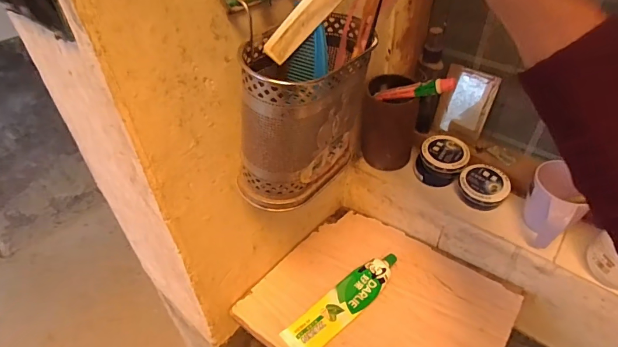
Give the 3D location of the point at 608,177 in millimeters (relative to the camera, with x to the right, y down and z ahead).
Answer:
(186, 3, 243)

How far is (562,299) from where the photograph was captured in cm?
55.3

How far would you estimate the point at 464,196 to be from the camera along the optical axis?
0.601 m

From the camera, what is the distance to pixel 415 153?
67.1 centimetres

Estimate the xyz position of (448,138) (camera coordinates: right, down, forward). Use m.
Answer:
(0.227, -0.057, 0.635)

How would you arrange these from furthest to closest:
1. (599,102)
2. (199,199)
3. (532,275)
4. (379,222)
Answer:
(379,222), (532,275), (199,199), (599,102)

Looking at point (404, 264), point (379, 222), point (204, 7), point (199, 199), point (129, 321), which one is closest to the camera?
point (204, 7)

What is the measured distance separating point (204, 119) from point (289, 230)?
30.1 cm

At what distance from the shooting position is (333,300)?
57.6 centimetres

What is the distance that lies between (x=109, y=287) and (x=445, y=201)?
1.390 meters

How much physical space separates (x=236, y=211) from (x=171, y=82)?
0.200 meters

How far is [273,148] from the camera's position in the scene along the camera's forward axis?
367 millimetres

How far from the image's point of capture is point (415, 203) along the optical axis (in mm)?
645

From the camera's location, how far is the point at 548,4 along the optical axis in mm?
223

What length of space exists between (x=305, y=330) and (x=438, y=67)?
433 mm

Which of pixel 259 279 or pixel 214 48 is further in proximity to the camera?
pixel 259 279

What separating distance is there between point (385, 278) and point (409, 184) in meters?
0.157

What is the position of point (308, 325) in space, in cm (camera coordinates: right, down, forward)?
(0.0, 21.4, 55.1)

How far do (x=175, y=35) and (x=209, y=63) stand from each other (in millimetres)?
46

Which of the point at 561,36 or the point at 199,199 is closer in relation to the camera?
the point at 561,36

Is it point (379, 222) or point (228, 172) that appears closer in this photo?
point (228, 172)

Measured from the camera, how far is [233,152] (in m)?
0.440

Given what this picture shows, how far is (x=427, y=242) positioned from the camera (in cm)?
67.2
